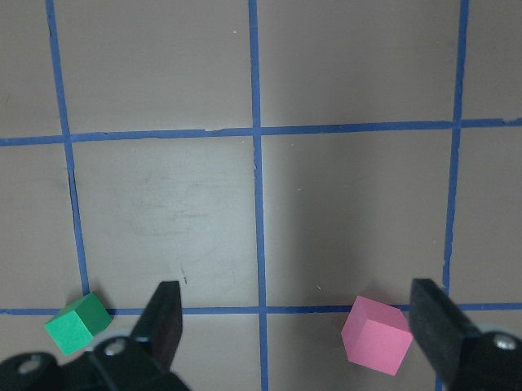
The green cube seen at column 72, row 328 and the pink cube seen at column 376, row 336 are 36.8 cm apart.
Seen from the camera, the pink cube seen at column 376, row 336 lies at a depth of 44.5 cm.
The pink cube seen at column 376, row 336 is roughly 8.3 cm across.
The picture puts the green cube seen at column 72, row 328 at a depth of 47.0 cm.
